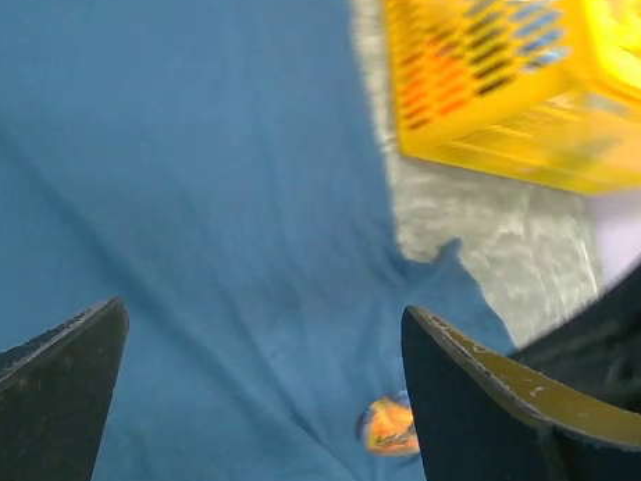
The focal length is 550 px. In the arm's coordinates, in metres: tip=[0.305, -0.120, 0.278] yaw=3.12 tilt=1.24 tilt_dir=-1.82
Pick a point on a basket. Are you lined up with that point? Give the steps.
Basket: at (561, 38)
Spot straight below the gripper: (60, 369)
Gap right in the picture: about 0.284 m
Gap up in the picture: about 0.247 m
Picture right, in the arm's axes = (cos(yaw), sin(yaw)) = (cos(3.12), sin(3.12)) = (-1.000, 0.022)
Picture up, in the arm's axes = (-sin(yaw), cos(yaw)) = (-0.022, -1.000)
Move = gap right * picture right + gap up * picture up = 0.284 * (-1.000, 0.022) + 0.247 * (-0.022, -1.000) = (-0.289, -0.241) m
Target = tip + move = (0.305, -0.120) + (-0.289, -0.241) = (0.016, -0.361) m
Distance to move = sqrt((-0.289)^2 + (-0.241)^2) = 0.376 m
Lined up (within 0.02 m)? 0.376 >= 0.02, so no
